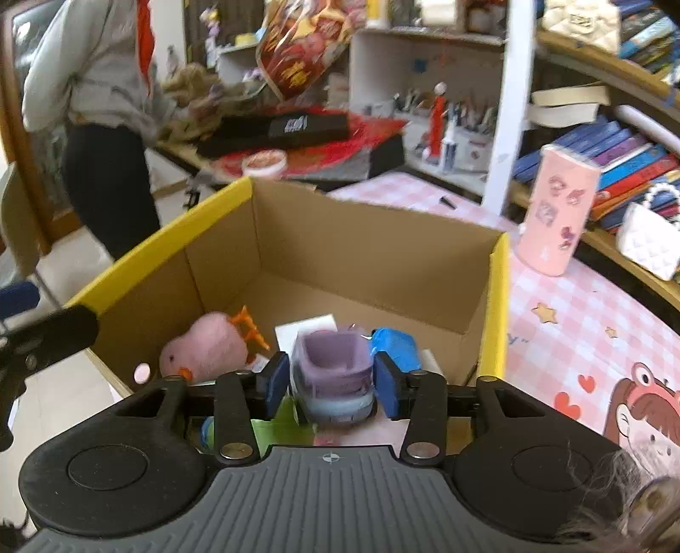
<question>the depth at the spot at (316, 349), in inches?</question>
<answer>Its depth is about 5 in.</answer>
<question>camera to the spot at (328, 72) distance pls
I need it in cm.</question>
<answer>It's 73 cm away.</answer>
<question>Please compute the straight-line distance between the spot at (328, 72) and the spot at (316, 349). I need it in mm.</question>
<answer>It comes to 846 mm.</answer>
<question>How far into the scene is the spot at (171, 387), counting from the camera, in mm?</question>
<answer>I'd say 80 mm.</answer>
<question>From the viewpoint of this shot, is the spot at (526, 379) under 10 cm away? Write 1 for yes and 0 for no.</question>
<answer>0</answer>
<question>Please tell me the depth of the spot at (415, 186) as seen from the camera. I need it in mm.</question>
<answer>Its depth is about 557 mm.</answer>
